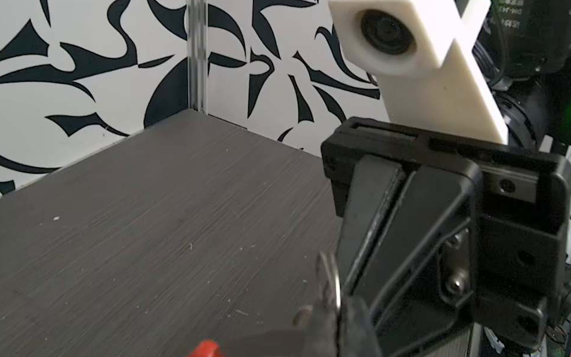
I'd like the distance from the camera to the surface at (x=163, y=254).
62.2 cm
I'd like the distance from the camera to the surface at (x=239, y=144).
88.5 cm
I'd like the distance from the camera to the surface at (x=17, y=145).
73.7 cm
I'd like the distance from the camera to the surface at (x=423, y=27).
10.5 cm
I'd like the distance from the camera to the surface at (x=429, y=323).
15.7 cm
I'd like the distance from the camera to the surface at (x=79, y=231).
65.5 cm
